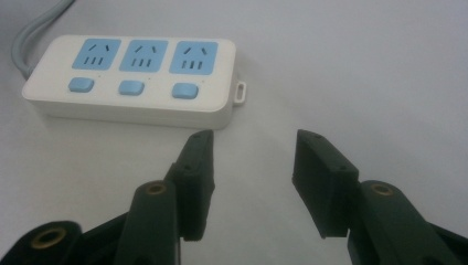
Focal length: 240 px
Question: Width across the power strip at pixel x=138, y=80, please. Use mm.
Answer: 72 millimetres.

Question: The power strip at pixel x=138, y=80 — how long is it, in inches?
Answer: 6.9 inches.

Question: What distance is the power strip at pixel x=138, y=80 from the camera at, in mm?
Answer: 183 millimetres.

